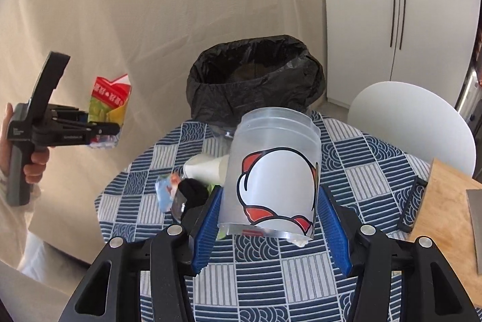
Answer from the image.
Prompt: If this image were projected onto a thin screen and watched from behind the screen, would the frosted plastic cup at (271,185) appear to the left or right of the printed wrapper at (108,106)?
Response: Left.

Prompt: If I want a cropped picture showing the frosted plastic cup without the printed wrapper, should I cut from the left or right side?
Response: Left.

